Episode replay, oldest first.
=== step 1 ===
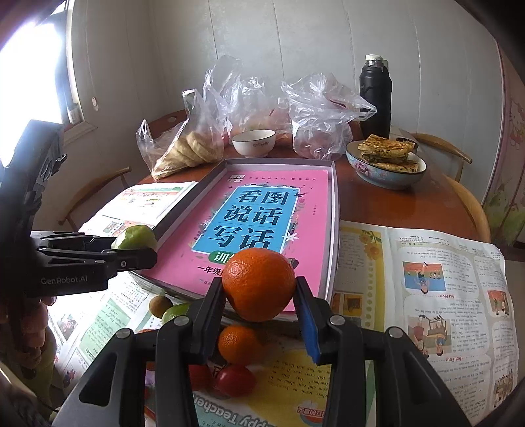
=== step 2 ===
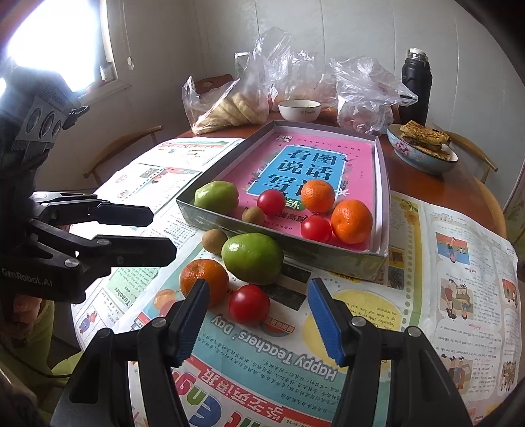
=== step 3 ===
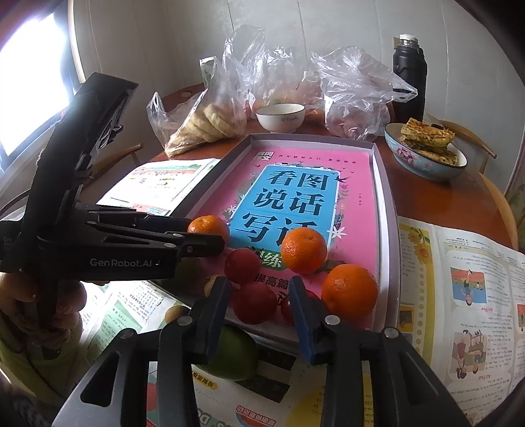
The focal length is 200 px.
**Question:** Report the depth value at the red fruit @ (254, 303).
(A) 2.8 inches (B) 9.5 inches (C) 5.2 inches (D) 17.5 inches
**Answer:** C

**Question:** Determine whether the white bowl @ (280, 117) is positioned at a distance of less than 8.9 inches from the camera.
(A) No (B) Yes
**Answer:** A

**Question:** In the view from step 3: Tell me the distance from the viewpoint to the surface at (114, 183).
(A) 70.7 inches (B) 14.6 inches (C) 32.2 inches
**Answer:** C

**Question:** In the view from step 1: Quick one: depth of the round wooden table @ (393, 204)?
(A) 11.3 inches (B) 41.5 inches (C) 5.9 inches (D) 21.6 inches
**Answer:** A

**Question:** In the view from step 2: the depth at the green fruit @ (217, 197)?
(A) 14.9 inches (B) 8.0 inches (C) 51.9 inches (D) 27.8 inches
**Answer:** B

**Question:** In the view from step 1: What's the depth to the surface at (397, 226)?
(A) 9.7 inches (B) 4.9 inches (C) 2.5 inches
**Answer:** A

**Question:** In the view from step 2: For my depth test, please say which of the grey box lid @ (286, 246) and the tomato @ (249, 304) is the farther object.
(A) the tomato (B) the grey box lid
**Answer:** B

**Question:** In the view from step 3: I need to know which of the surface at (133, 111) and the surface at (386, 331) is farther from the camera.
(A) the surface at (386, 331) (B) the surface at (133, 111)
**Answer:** B

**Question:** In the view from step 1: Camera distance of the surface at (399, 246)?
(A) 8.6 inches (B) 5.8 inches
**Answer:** A

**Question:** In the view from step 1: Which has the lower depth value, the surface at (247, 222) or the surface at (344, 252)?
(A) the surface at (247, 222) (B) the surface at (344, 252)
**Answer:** B

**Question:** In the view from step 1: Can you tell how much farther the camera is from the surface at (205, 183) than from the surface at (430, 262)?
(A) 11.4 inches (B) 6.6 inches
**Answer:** B

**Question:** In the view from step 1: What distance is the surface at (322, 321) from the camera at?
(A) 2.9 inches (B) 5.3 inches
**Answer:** A

